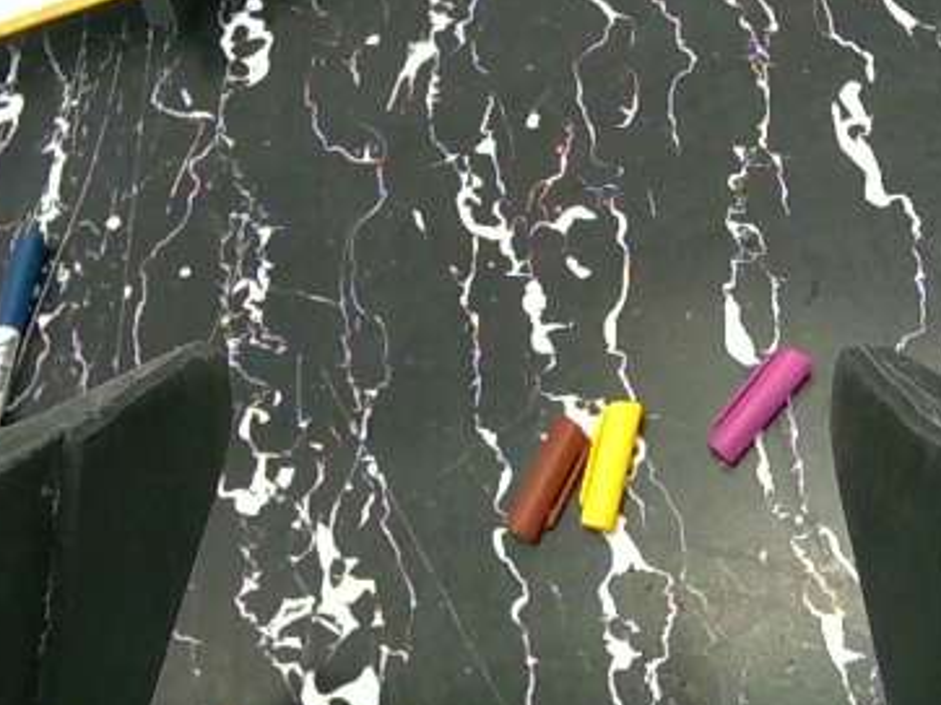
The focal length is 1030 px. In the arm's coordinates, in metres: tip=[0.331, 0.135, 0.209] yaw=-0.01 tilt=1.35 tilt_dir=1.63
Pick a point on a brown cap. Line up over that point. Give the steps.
Brown cap: at (544, 479)
Where the gripper would land: (725, 571)
Gap right in the image ≈ -0.055 m
Gap up in the image ≈ 0.030 m
Image right, in the arm's axes = (cos(yaw), sin(yaw)) = (cos(-0.01), sin(-0.01)) = (1.000, -0.010)
Image up, in the arm's axes = (-sin(yaw), cos(yaw)) = (0.010, 1.000)
Move = gap right × image right + gap up × image up = -0.055 × (1.000, -0.010) + 0.030 × (0.010, 1.000) = (-0.055, 0.031) m
Goal = tip + move = (0.331, 0.135) + (-0.055, 0.031) = (0.276, 0.166) m
Distance to move = √((-0.055)² + 0.031²) = 0.063 m
Lined up to begin with (within 0.02 m)? 0.063 ≥ 0.02, so no
